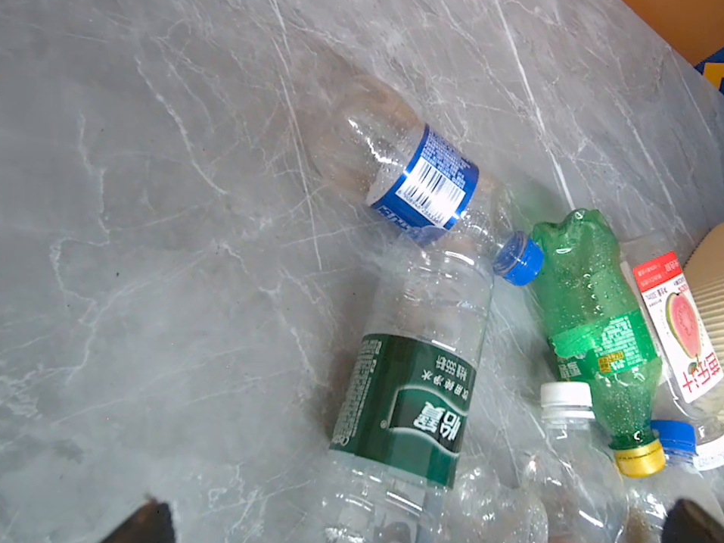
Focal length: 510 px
**Question:** Tell me the width of the dark green label at (410, 390) in the real world.
A. 40 millimetres
B. 58 millimetres
**Answer:** B

**Question:** distance from camera to the green bottle at (591, 311)?
A. 1446 millimetres
B. 529 millimetres
C. 874 millimetres
D. 320 millimetres
**Answer:** D

**Question:** Need the farther of the dark green label at (410, 390) and the yellow cap at (642, 463) from the camera.
A. the dark green label
B. the yellow cap
**Answer:** B

**Question:** How far from the yellow cap at (642, 463) is the green bottle at (591, 311)?
A. 199 millimetres
B. 94 millimetres
**Answer:** B

